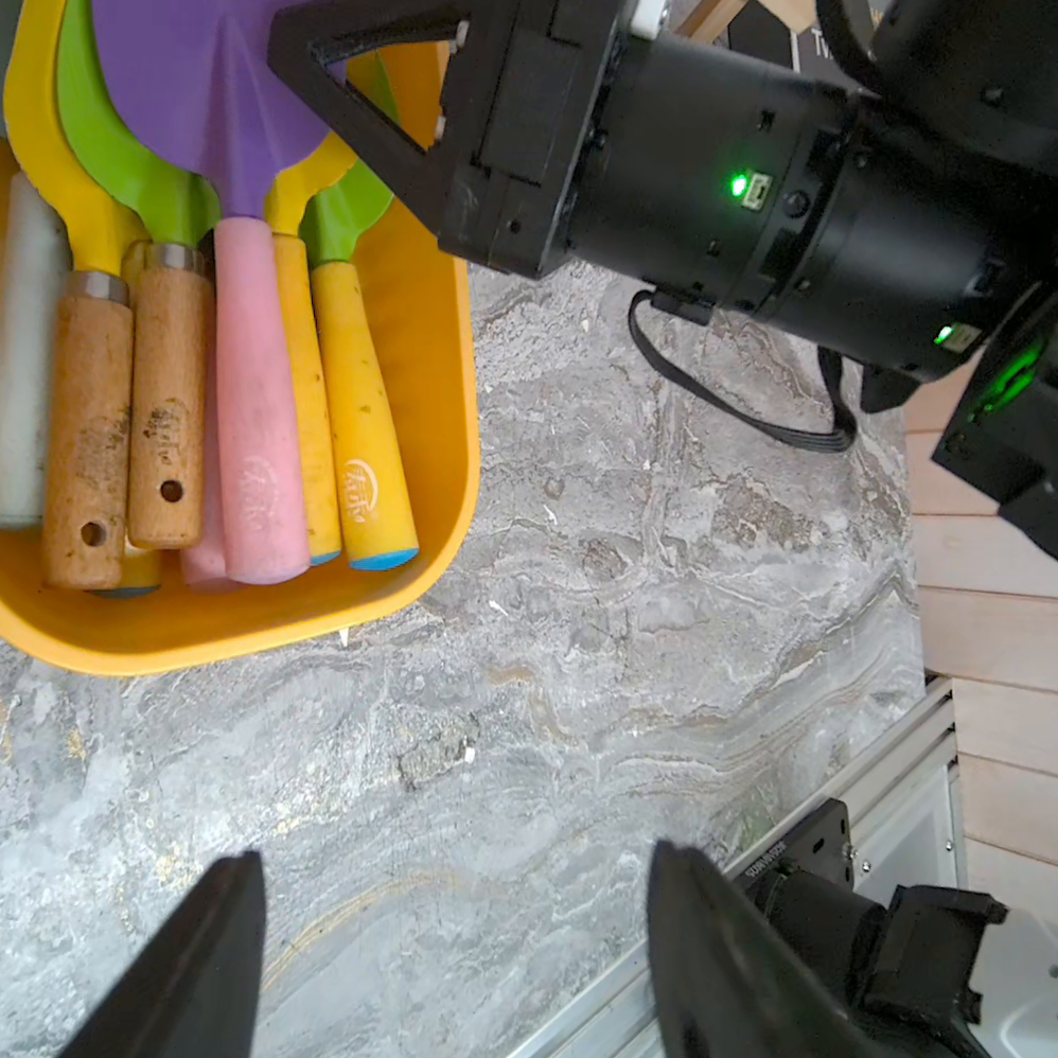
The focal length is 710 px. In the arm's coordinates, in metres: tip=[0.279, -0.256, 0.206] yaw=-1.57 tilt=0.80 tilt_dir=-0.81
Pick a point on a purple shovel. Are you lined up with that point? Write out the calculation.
Purple shovel: pixel (219, 23)
Spot straight below the gripper: (132, 652)
Error right in the picture ≈ 0.005 m
Error up in the picture ≈ 0.176 m
Picture right, in the arm's axes = (cos(yaw), sin(yaw)) = (cos(-1.57), sin(-1.57)) = (0.001, -1.000)
Picture up, in the arm's axes = (-sin(yaw), cos(yaw)) = (1.000, 0.001)
Move = error right * picture right + error up * picture up = 0.005 * (0.001, -1.000) + 0.176 * (1.000, 0.001) = (0.176, -0.005) m
Target = tip + move = (0.279, -0.256) + (0.176, -0.005) = (0.455, -0.261) m
Length of the move = sqrt(0.176^2 + (-0.005)^2) = 0.176 m
Lined up (within 0.02 m)? 0.176 >= 0.02, so no
